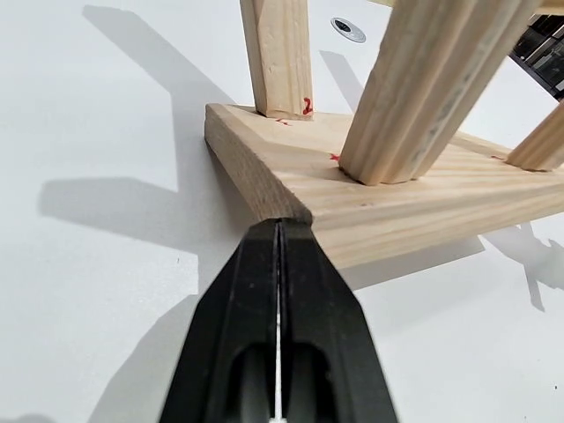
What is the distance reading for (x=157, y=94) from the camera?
7.99 inches

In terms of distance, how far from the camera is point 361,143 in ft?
0.369

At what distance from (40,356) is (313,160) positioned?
5.55 inches

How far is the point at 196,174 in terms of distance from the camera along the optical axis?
0.584ft

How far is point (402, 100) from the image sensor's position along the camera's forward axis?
0.332 feet

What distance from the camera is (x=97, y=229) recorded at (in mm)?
139

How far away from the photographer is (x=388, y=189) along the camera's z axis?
4.62 inches

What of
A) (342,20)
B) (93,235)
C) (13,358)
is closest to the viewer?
(13,358)

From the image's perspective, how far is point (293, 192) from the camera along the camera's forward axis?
3.85 inches

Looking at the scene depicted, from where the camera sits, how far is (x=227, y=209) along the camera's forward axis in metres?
0.173

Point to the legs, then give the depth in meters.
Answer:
(424, 88), 0.098 meters

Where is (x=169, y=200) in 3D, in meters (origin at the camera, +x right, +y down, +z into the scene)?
(-0.068, -0.012, 0.162)

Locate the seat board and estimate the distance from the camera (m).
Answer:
(424,207), 0.117 m

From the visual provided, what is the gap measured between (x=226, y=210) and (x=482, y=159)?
198mm

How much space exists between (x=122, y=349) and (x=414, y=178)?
0.512 ft

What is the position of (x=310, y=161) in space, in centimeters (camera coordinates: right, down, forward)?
(1.4, -2.7, 12.6)

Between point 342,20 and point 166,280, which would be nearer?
point 166,280

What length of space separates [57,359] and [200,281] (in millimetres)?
64

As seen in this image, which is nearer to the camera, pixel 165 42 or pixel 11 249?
pixel 11 249
